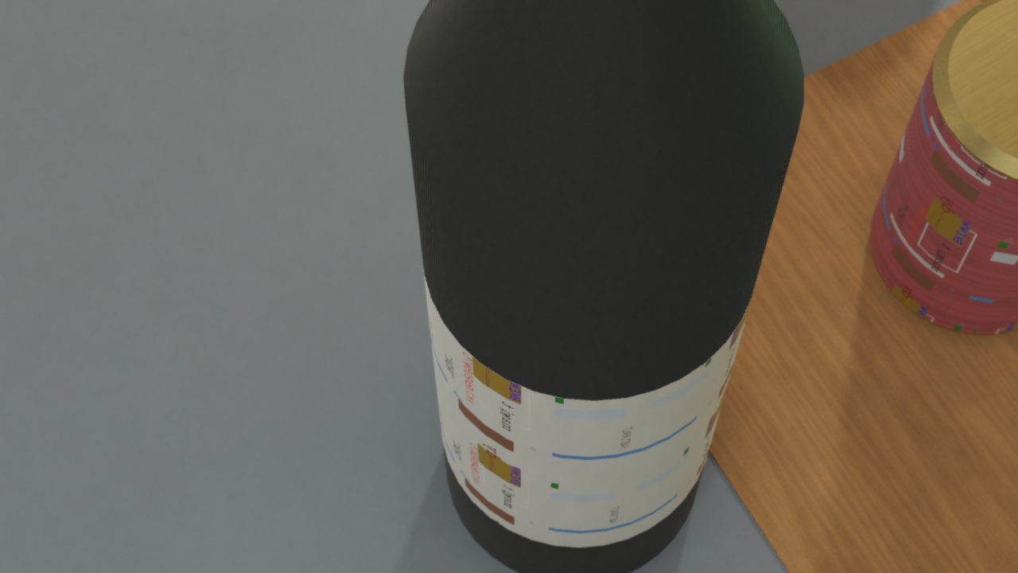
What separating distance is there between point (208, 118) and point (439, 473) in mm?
174

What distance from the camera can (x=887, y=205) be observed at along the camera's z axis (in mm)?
567

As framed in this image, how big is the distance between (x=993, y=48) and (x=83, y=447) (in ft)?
1.095

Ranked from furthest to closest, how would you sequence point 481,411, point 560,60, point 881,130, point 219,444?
point 881,130 → point 219,444 → point 481,411 → point 560,60

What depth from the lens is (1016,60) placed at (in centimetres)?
50.4

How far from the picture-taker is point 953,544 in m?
0.546

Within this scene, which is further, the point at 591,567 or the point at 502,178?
the point at 591,567

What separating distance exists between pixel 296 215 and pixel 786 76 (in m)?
0.300

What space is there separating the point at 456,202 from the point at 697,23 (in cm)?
6.6

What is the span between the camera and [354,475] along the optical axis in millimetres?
559

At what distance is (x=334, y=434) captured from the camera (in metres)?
0.566

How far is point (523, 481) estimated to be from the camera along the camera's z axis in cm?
46.3

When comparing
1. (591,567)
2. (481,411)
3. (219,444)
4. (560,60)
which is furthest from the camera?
(219,444)

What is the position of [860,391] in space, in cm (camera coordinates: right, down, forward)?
(12.5, 3.7, 57.2)

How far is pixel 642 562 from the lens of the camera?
0.538m

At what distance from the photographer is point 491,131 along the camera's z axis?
0.327 metres

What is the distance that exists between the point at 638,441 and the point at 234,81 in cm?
27.8

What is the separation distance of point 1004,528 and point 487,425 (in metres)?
0.209

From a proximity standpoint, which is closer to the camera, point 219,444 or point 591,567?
point 591,567

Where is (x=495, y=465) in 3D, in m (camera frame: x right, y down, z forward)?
(-0.004, 0.051, 0.464)

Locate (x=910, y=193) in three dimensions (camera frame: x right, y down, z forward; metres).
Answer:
(0.135, -0.031, 0.540)

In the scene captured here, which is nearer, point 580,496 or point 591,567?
point 580,496

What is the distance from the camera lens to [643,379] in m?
0.395
